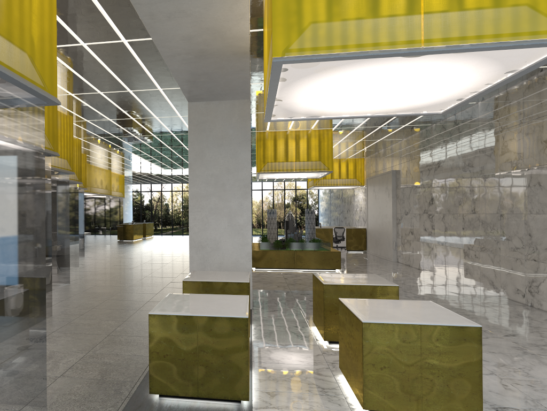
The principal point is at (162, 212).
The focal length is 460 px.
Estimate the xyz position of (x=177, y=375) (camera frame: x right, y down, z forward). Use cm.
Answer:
(18, 210, 588)

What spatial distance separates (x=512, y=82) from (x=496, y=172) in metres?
2.62

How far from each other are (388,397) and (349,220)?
30297 mm

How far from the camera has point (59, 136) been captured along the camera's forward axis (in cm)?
1496

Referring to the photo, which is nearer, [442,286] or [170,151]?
[442,286]

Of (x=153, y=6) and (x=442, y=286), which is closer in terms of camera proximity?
(x=153, y=6)

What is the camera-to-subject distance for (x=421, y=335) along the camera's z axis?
210 inches

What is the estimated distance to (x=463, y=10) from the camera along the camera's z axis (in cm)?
470

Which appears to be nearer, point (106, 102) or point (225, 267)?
point (225, 267)

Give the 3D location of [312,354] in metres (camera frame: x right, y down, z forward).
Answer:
(2.58, 2.45, 7.89)

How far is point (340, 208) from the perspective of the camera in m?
36.9

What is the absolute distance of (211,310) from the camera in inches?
240

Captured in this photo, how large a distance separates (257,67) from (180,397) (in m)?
7.87

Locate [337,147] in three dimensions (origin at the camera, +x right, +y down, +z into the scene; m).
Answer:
(9.25, -3.42, 24.04)

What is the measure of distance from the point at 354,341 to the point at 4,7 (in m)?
5.67

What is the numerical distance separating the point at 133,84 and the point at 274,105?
19.3 ft

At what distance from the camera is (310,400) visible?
5.97 meters

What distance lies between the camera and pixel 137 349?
8.23 m

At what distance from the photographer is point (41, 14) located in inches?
216

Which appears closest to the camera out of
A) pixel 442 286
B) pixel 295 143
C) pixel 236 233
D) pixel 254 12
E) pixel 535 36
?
pixel 535 36

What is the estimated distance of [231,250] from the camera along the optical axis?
11743mm

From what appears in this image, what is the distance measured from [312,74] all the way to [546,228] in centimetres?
961

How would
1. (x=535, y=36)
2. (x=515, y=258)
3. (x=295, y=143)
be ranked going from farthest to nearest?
(x=295, y=143) > (x=515, y=258) > (x=535, y=36)
